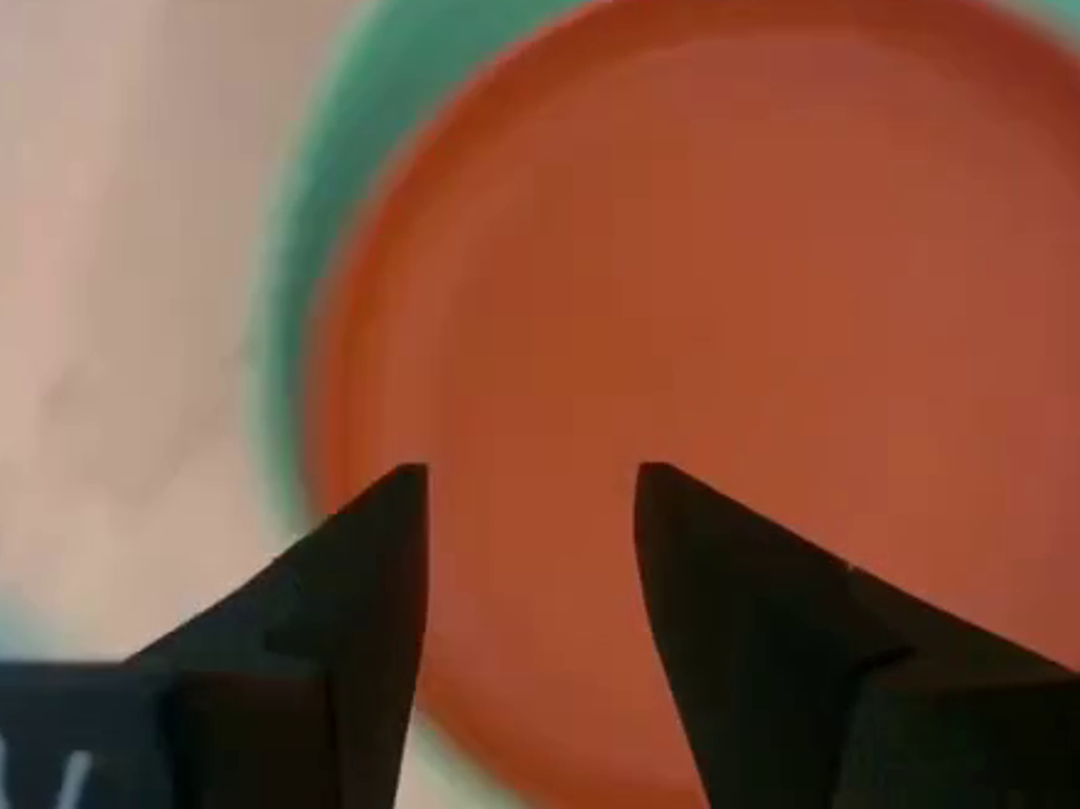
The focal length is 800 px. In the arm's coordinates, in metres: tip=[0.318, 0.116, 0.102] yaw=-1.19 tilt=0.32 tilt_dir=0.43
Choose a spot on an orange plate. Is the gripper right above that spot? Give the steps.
Orange plate: pixel (786, 244)
Where the gripper would land: (509, 440)
Offset right in the image ≈ 0.069 m
Offset up in the image ≈ 0.049 m
Image right, in the arm's axes = (cos(yaw), sin(yaw)) = (cos(-1.19), sin(-1.19)) = (0.372, -0.928)
Image up, in the arm's axes = (-sin(yaw), cos(yaw)) = (0.928, 0.372)
Move = offset right × image right + offset up × image up = 0.069 × (0.372, -0.928) + 0.049 × (0.928, 0.372) = (0.071, -0.046) m
Goal = tip + move = (0.318, 0.116) + (0.071, -0.046) = (0.389, 0.070) m
Distance to move = √(0.071² + (-0.046)²) = 0.085 m
Lined up (within 0.02 m)? 0.085 ≥ 0.02, so no
